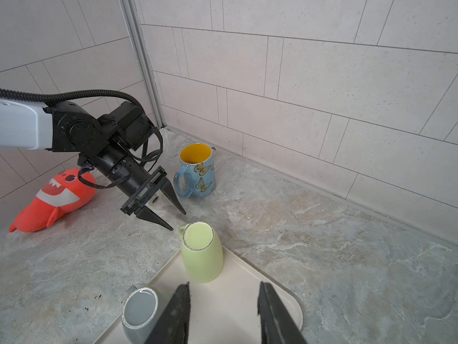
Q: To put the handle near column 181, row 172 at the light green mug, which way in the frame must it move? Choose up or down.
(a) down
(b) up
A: a
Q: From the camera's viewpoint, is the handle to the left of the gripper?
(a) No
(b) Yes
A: b
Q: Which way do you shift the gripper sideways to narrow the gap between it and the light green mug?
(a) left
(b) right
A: a
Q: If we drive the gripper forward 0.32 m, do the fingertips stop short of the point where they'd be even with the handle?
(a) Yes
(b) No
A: a
